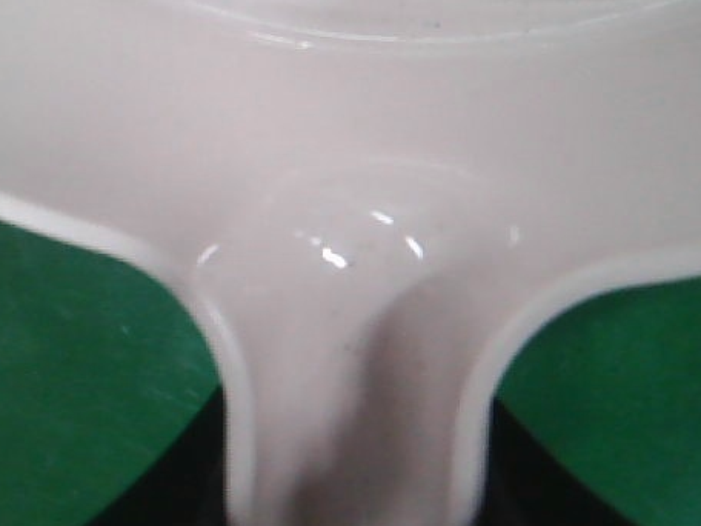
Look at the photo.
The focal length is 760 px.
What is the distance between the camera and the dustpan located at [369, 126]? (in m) 0.123 metres
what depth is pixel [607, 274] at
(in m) 0.126 metres
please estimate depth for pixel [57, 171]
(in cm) 11.4 centimetres
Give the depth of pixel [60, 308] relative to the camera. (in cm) 17.7 centimetres
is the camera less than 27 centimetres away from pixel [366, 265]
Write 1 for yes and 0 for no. 1
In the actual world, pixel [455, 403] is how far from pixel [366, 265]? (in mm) 23 millimetres
